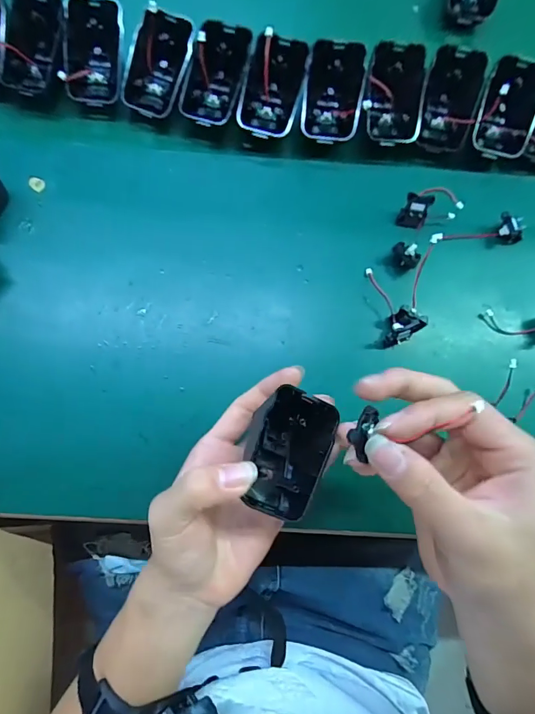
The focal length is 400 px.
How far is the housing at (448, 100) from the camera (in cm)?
33.1
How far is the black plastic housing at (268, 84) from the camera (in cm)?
32.7
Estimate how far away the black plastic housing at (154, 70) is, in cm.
32.3
